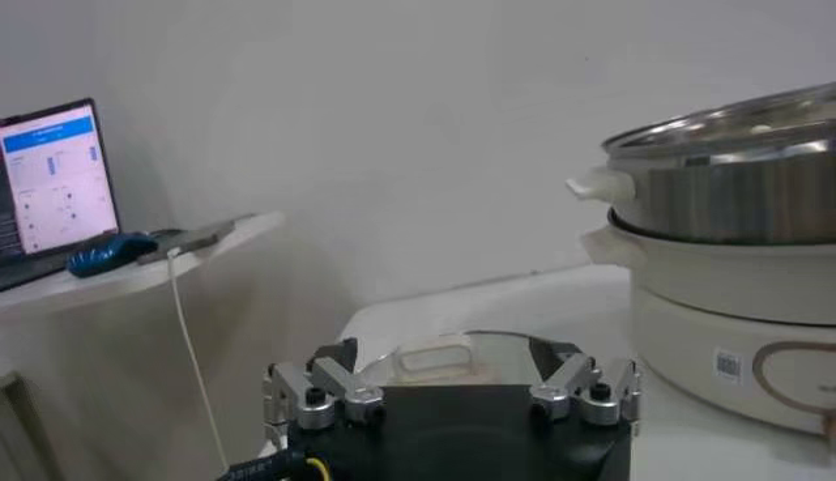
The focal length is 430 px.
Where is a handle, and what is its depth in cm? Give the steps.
Position in the image: (608, 186)
Opposite edges: (567, 185), (634, 185)
Apparent span = 634 - 567 = 67 px
Physical span ≈ 5.6 cm
Distance = focal length * physical span / apparent span = 430 * 5.6 / 67 = 35.9 cm
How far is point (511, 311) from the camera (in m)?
0.62
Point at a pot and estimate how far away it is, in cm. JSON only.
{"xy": [719, 175], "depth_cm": 27.5}
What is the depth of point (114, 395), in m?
0.99
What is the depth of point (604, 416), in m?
0.15
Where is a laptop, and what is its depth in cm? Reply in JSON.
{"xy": [56, 192], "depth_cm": 73.7}
